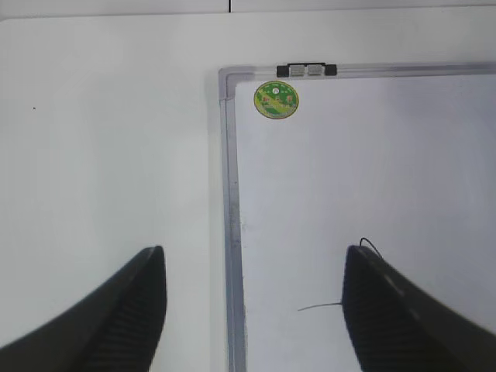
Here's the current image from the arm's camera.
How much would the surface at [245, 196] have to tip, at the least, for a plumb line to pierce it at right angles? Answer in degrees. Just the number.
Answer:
1
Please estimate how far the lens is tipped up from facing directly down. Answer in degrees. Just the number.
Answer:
21
